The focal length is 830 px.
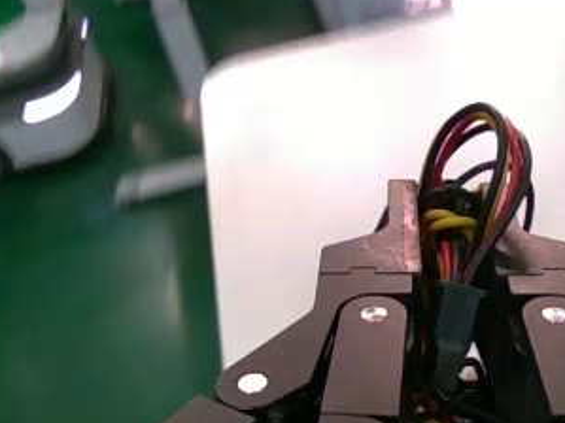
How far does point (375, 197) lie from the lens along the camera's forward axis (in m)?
0.744

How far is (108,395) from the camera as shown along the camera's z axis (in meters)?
1.754

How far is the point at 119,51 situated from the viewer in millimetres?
2762

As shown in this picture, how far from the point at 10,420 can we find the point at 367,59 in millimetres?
1248

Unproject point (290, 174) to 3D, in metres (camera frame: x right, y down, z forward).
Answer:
(0.010, -0.036, 0.803)

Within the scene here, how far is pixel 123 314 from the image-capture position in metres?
1.904

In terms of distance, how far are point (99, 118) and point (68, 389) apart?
0.850m

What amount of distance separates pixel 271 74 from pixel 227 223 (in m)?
0.242

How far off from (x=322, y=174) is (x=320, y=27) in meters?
1.712

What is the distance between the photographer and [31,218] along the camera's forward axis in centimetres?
226.0

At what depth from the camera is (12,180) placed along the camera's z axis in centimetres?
241.0

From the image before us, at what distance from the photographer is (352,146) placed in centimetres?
80.6

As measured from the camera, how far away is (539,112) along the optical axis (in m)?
0.763

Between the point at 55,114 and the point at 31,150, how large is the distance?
0.459ft

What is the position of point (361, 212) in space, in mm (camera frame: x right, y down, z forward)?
(73, 1, 735)

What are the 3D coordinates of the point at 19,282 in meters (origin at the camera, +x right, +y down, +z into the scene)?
(-0.621, 0.169, 2.084)

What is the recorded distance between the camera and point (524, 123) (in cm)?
75.8

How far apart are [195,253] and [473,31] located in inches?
46.97
